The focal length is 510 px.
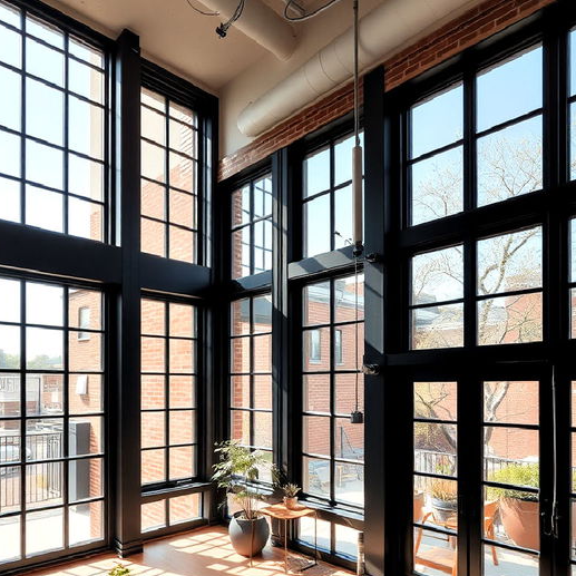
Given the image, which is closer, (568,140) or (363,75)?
(568,140)

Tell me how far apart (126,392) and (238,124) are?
305cm

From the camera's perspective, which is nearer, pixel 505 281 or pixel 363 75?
pixel 505 281

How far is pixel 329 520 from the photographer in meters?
4.49

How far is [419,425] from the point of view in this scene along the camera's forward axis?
4.06 metres

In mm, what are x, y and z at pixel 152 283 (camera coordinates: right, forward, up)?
(-1418, 5175, 42)

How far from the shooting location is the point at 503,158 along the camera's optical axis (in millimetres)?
3862

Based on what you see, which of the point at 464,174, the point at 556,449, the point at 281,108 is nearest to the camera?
the point at 556,449

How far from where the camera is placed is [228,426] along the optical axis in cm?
565

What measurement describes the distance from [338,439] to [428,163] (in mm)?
2511

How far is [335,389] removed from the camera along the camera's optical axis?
15.4 feet

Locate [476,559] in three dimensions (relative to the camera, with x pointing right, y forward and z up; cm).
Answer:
(134, 361, -194)

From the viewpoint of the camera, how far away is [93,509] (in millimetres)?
4607

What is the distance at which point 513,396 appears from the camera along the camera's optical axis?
3.62 metres

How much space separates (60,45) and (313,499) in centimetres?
498

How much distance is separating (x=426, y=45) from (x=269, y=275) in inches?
96.5

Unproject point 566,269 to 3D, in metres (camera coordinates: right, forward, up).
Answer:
(1.81, 3.49, 0.11)

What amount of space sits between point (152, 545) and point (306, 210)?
3.74 meters

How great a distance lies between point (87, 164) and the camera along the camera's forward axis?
494 centimetres

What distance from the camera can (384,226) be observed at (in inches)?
169

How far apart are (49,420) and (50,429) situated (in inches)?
3.3

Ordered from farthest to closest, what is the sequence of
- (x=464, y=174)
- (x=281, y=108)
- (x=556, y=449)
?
1. (x=281, y=108)
2. (x=464, y=174)
3. (x=556, y=449)
